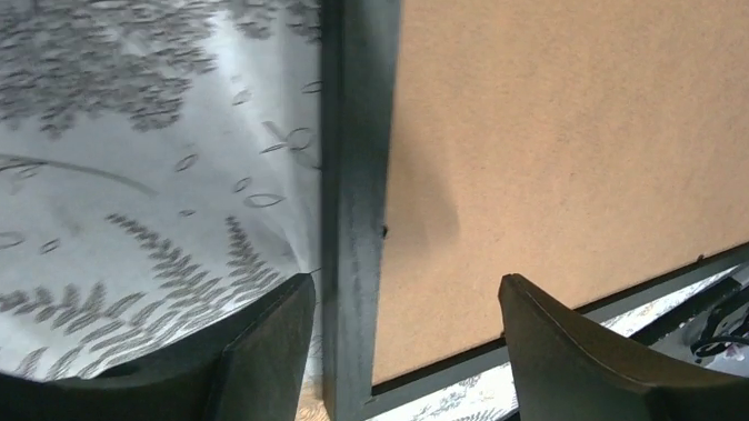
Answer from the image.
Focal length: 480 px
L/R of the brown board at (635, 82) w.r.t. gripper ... Right
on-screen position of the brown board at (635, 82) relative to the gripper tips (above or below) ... Above
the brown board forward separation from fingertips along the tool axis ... 2.5 in
